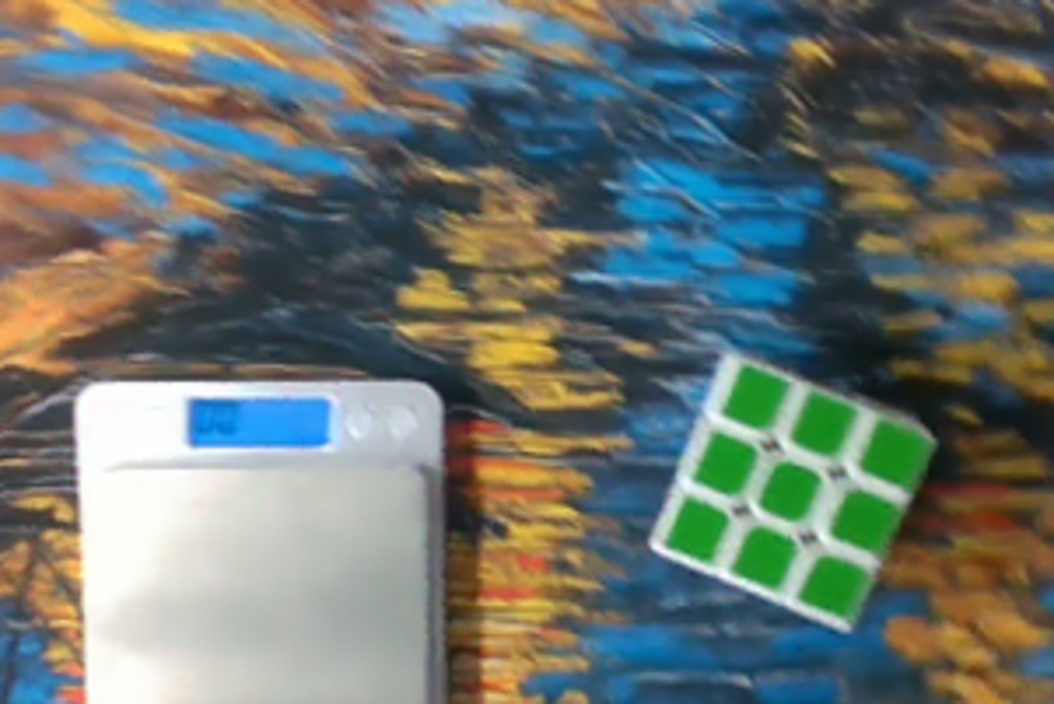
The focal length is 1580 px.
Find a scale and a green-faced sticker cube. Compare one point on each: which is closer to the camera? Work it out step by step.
Scale: pixel (264, 485), depth ≈ 44.7 cm
Green-faced sticker cube: pixel (800, 471), depth ≈ 39.9 cm
Compare the depths: 39.9 < 44.7
Closer: green-faced sticker cube
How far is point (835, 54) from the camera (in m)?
0.432
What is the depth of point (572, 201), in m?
0.442
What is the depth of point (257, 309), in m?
0.452
